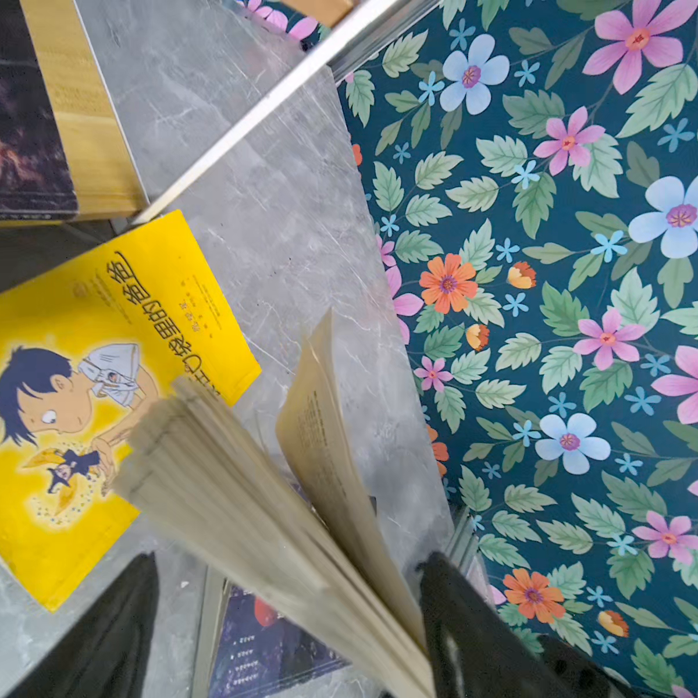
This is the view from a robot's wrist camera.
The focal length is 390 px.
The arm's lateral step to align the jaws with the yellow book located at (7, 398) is 140 mm to the left.
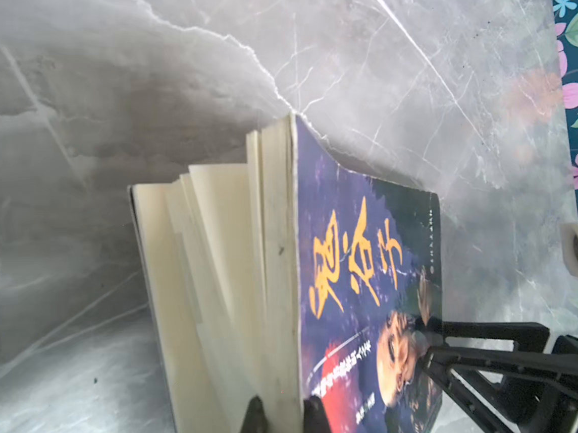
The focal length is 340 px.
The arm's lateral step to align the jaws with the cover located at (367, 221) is 39 mm to the right.
